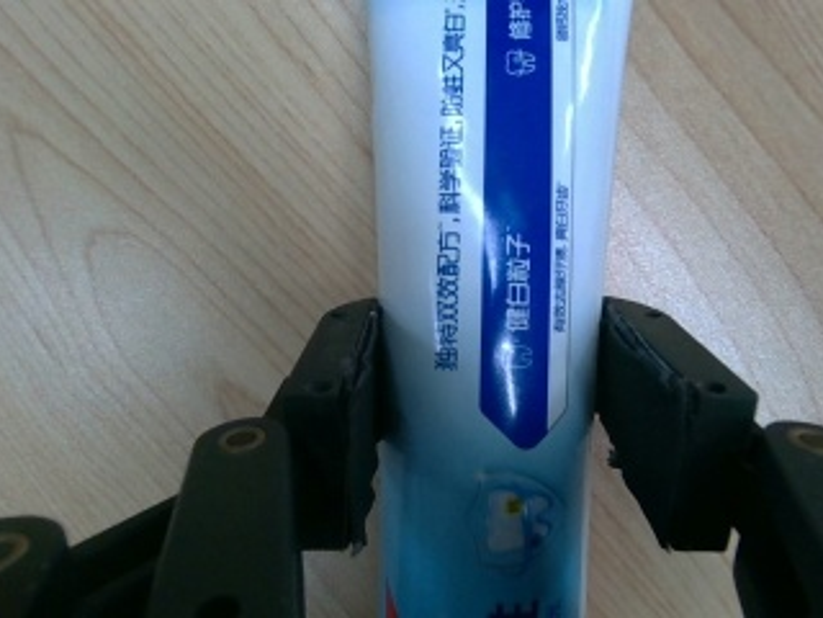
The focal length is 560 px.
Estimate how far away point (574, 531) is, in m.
0.089
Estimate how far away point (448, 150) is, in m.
0.081
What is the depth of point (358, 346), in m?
0.080
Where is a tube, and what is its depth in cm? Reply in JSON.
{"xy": [497, 70], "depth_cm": 7.9}
